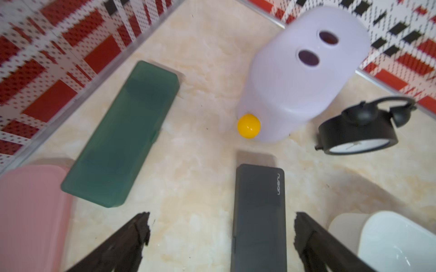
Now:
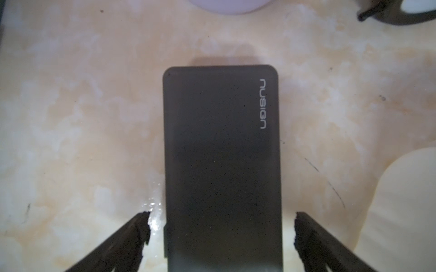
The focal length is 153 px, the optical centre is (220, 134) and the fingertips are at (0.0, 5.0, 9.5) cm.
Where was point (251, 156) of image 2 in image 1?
[273, 206]
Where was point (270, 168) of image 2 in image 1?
[281, 213]
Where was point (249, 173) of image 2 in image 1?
[272, 214]
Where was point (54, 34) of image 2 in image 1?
[184, 135]
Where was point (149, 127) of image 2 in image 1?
[222, 186]
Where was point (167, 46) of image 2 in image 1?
[234, 148]
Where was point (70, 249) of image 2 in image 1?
[171, 250]
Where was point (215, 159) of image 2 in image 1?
[258, 205]
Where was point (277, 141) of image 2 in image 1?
[284, 201]
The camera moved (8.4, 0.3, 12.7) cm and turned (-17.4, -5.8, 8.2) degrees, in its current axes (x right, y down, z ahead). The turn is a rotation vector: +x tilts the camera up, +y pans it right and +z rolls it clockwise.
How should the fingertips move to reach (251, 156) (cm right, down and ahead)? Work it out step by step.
In image 1: (273, 206)
Lens distortion: small
Without the rotation = (273, 206) rotated by (17.4, 5.8, -8.2) degrees = (292, 148)
Parallax in x = 292 − 251 = 41 px
Pixels from centre = 292 − 220 = 72 px
Depth = (focal length × move right − pixels from centre × move ahead) / parallax = (153 × 8.4 − 72 × 12.7) / 41 = (1285.2 − 914.4) / 41 = 370.8 / 41 = 9.0 cm
Right of the camera = (x − centre x) × depth / focal length = (251 − 220) × 9.0 / 153 = 1.8 cm
Down from the camera = (y − centre y) × depth / focal length = (156 − 134) × 9.0 / 153 = 1.3 cm
Offset = (right, down, depth) − fingertips = (1.8, 1.3, 9.0) − (0.0, 5.0, 9.5) = (1.8, -3.7, -0.5) cm
If I closed now, would that point be between the fingertips? no
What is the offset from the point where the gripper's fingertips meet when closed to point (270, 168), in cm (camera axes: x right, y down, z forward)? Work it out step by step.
In image 1: (281, 213)
Lens distortion: small
Without the rotation = (281, 213) rotated by (17.4, 5.8, -8.2) degrees = (300, 153)
Parallax in x = 300 − 270 = 30 px
Pixels from centre = 300 − 220 = 80 px
Depth = (focal length × move right − pixels from centre × move ahead) / parallax = (153 × 8.4 − 80 × 12.7) / 30 = (1285.2 − 1016) / 30 = 269.2 / 30 = 9.0 cm
Right of the camera = (x − centre x) × depth / focal length = (270 − 220) × 9.0 / 153 = 2.9 cm
Down from the camera = (y − centre y) × depth / focal length = (168 − 134) × 9.0 / 153 = 2.0 cm
Offset = (right, down, depth) − fingertips = (2.9, 2.0, 9.0) − (0.0, 5.0, 9.5) = (2.9, -3.0, -0.5) cm
If I closed now, would that point be between the fingertips? no
